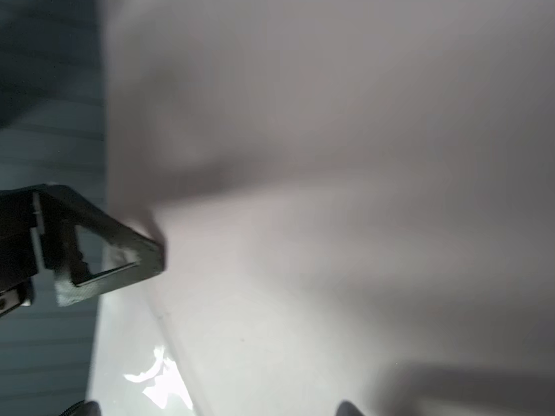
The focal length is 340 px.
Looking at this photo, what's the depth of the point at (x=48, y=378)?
24.1 in

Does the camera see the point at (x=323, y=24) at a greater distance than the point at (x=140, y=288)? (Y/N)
N

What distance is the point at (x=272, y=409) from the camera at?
4.9 in

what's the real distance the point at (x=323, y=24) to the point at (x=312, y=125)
1.0 in

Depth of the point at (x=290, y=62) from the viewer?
4.4 in

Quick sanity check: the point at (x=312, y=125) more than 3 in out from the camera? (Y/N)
Y

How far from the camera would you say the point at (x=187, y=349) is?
6.2 in

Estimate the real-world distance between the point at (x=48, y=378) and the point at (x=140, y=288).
25.5 in

